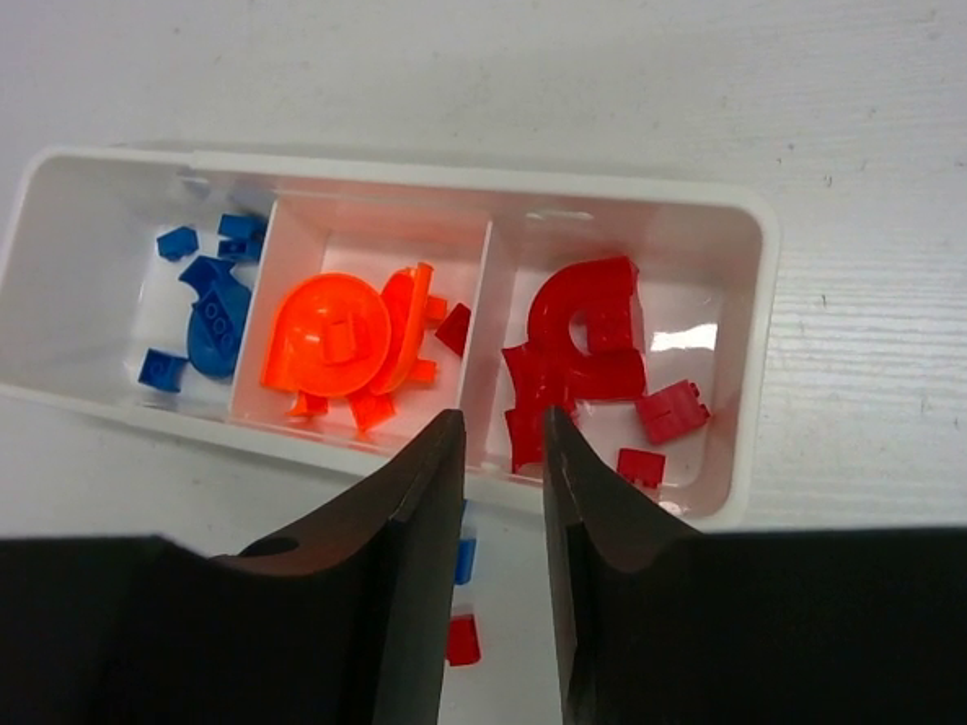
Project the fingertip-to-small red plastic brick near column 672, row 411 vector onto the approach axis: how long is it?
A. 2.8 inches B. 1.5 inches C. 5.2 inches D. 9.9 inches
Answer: B
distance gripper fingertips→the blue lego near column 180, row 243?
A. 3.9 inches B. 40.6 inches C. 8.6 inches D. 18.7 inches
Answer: C
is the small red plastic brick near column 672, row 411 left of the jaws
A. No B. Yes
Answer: A
